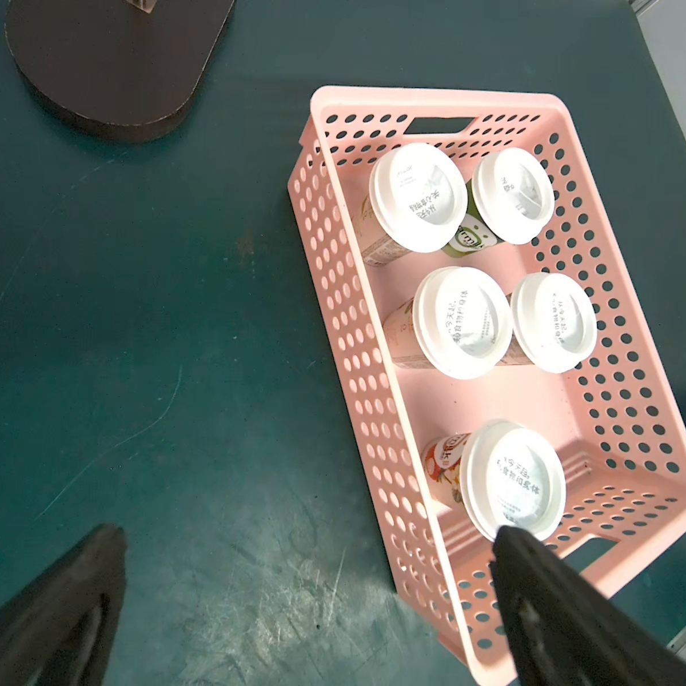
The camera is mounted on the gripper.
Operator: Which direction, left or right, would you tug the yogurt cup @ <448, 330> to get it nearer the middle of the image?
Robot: Left
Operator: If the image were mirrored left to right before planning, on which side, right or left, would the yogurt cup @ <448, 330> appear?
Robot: Left
